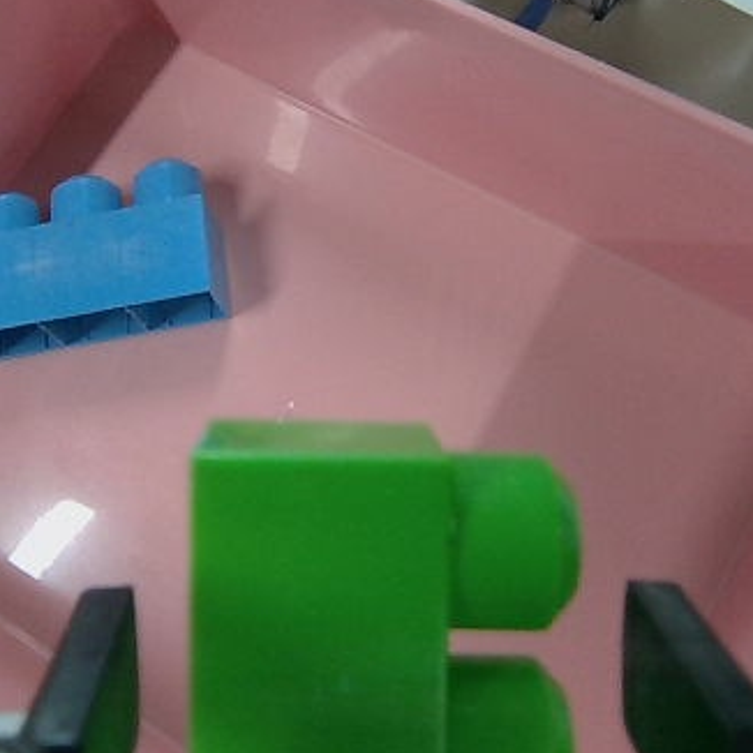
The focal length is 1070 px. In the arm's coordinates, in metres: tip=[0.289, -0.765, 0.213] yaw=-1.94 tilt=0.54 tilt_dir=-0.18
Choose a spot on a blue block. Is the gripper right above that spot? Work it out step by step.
Blue block: at (112, 269)
Spot straight below the gripper: (377, 634)
Error right in the picture: about -0.096 m
Error up in the picture: about 0.133 m
Picture right, in the arm's axes = (cos(yaw), sin(yaw)) = (cos(-1.94), sin(-1.94)) = (-0.361, -0.933)
Picture up, in the arm's axes = (-sin(yaw), cos(yaw)) = (0.933, -0.361)
Move = error right * picture right + error up * picture up = -0.096 * (-0.361, -0.933) + 0.133 * (0.933, -0.361) = (0.159, 0.042) m
Goal = tip + move = (0.289, -0.765) + (0.159, 0.042) = (0.448, -0.723) m
Distance to move = sqrt(0.159^2 + 0.042^2) = 0.164 m
Lined up (within 0.02 m)? 0.164 >= 0.02, so no
